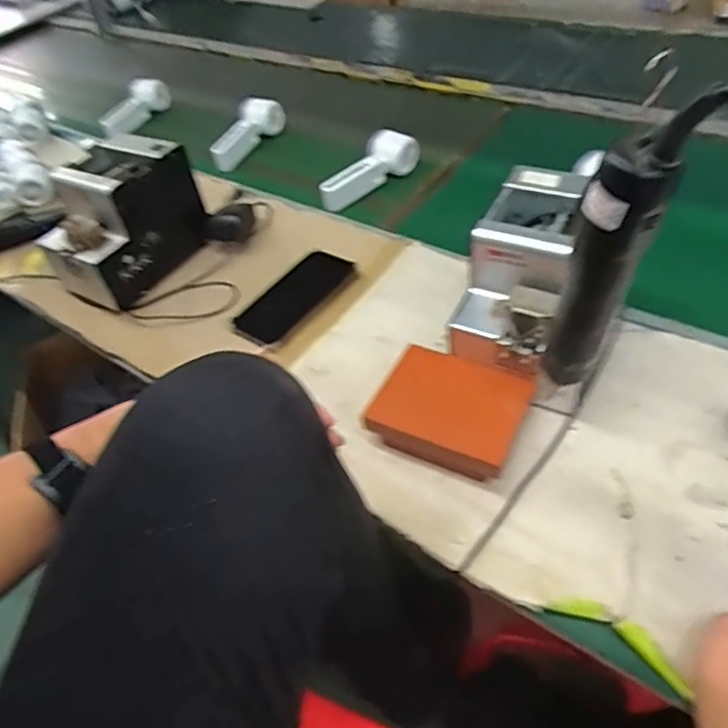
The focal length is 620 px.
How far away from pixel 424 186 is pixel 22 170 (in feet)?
2.397

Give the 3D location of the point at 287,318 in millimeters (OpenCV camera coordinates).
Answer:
(-91, -55, 737)

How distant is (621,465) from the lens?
1.781ft

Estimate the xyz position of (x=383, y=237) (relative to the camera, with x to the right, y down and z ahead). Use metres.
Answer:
(0.026, -0.168, 0.816)

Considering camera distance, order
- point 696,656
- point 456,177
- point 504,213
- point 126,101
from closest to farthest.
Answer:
point 696,656, point 504,213, point 456,177, point 126,101

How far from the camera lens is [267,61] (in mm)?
1409

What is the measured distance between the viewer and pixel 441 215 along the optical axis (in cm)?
91.8

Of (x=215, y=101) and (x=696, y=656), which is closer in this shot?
(x=696, y=656)

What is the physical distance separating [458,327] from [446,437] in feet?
0.335

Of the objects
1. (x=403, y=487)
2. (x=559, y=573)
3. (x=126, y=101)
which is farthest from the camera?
(x=126, y=101)

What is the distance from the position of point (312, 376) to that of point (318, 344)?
45 millimetres

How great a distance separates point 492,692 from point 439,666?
0.389 m

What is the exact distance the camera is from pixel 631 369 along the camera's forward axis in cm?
61.7

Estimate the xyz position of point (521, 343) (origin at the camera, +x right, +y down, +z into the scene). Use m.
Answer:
(0.142, -0.019, 0.563)

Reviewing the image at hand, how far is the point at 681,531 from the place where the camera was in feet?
1.645

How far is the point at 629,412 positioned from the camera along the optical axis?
0.587 metres

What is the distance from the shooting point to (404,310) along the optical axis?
2.334ft

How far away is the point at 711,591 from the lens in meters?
0.469

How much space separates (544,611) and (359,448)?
0.205 meters

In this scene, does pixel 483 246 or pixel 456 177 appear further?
pixel 456 177

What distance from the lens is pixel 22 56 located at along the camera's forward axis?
76.50 inches

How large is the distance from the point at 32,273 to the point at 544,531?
811 mm
